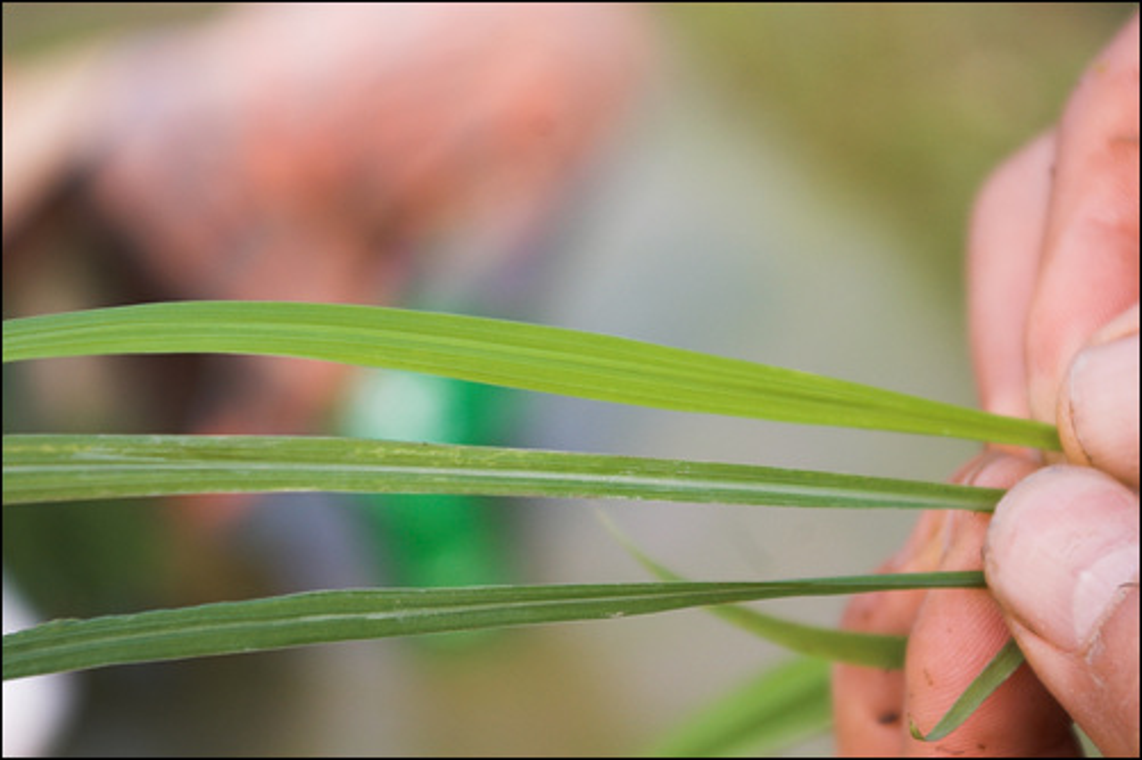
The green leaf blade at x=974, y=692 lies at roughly 19.3 cm from the camera.
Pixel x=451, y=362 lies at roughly 18.9 cm from the camera.
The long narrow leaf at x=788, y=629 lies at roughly 24.0 cm from the camera.
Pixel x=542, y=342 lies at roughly 19.1 cm from the camera.
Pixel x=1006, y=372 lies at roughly 25.9 cm from the camera.
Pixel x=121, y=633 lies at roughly 17.1 cm from the camera.
